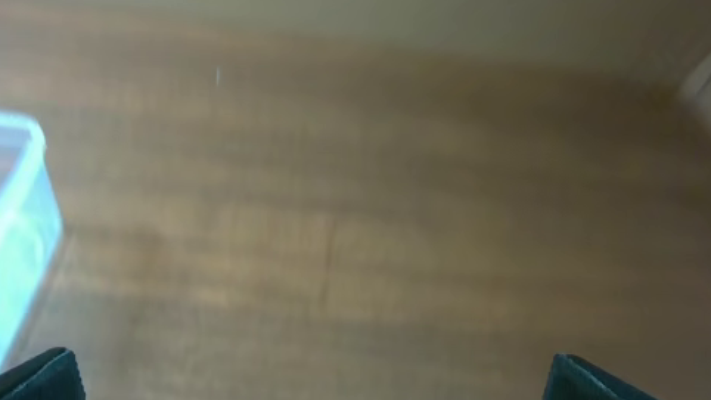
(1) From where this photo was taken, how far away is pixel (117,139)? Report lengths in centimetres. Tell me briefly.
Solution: The depth of pixel (117,139) is 43.0 cm.
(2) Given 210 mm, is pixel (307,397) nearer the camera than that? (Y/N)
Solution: N
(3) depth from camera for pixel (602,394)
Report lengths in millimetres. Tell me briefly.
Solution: Along the camera's viewing axis, pixel (602,394) is 81 mm out.
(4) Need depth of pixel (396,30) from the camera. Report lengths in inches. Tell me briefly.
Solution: Along the camera's viewing axis, pixel (396,30) is 24.2 in out.
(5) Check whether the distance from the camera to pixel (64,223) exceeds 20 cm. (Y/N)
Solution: Y
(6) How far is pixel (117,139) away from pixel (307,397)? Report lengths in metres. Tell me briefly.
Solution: The vector from pixel (117,139) to pixel (307,397) has a length of 0.292 m.
